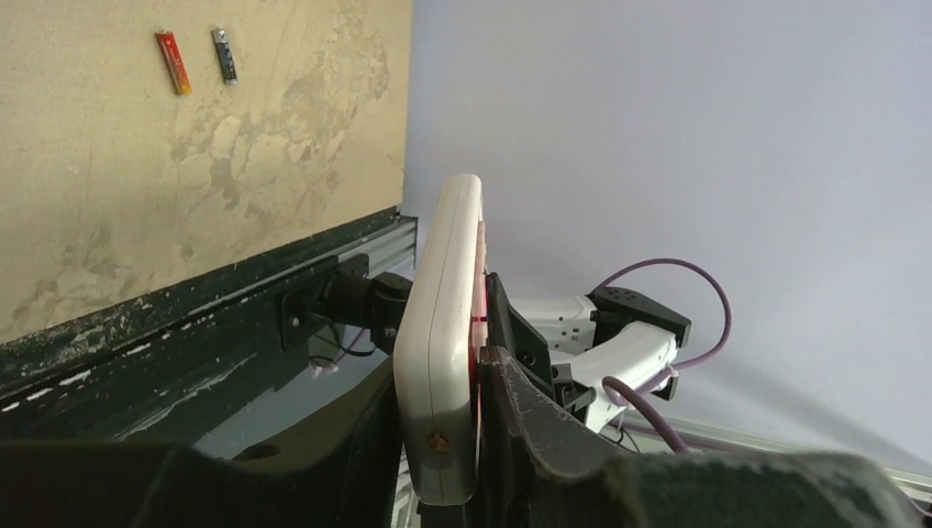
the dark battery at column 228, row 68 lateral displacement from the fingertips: left by 19.5 centimetres
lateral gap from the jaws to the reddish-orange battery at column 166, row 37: left by 20.9 centimetres
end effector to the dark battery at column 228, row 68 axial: 30.3 centimetres
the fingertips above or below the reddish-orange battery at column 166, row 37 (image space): below
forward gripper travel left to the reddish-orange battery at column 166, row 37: 26.3 centimetres
